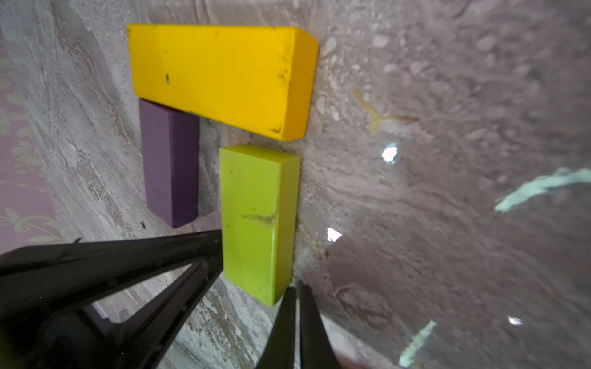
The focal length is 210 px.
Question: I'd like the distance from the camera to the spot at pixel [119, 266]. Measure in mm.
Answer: 77 millimetres

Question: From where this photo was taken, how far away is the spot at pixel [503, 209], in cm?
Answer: 5.4 centimetres

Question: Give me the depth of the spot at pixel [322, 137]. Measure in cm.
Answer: 7.5 centimetres

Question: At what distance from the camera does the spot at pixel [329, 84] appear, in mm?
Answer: 69 millimetres

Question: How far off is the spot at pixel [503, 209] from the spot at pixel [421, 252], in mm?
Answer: 24 millimetres

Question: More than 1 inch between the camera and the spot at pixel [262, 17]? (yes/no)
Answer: yes

